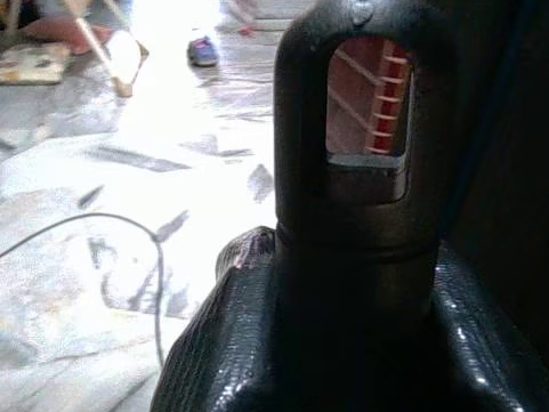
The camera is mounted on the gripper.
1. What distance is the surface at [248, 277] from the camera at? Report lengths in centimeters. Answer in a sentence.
In this image, the depth of the surface at [248, 277] is roughly 7.0 cm.
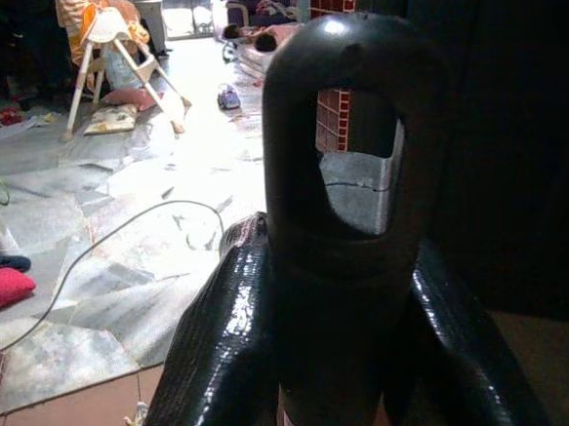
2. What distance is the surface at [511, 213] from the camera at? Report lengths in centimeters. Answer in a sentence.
In this image, the depth of the surface at [511, 213] is roughly 91.5 cm.
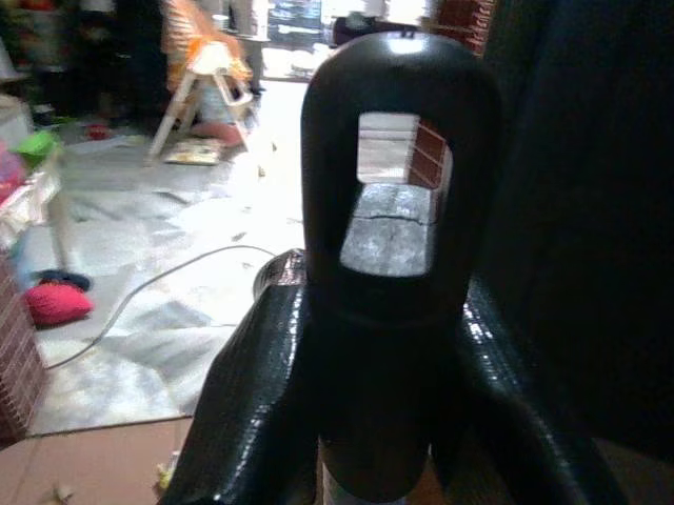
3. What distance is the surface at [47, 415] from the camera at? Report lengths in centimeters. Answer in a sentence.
In this image, the depth of the surface at [47, 415] is roughly 97.9 cm.
